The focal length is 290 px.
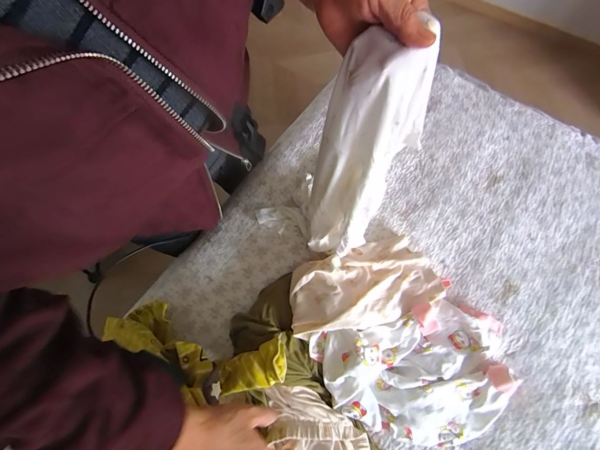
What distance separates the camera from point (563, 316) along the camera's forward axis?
54.0 centimetres

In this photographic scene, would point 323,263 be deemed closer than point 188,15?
No

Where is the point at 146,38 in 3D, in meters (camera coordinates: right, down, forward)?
(-0.093, -0.113, 0.178)

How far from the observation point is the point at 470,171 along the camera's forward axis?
649 millimetres

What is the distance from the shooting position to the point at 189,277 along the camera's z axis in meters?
0.597

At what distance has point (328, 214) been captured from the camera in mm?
482

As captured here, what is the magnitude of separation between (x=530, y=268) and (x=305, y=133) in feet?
1.782

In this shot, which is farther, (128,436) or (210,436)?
(210,436)

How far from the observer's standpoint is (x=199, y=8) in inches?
7.39

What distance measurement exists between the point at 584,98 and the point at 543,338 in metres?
1.641

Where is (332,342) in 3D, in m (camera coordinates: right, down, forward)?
(0.053, 0.191, 0.474)

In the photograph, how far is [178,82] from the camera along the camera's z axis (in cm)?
20.3

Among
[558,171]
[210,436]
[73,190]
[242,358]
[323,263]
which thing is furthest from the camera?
[558,171]

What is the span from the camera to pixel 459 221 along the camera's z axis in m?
0.605

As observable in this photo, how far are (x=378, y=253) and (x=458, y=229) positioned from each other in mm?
179

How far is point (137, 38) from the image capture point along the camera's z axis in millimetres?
176

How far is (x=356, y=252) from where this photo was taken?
0.564 meters

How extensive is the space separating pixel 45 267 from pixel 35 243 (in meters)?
0.020

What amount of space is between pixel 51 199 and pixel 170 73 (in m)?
0.110

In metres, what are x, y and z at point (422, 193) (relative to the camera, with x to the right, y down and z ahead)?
(0.264, -0.068, 0.640)

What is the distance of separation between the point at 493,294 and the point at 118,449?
613mm

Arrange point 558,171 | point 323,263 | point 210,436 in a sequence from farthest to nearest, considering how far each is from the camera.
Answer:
1. point 558,171
2. point 323,263
3. point 210,436
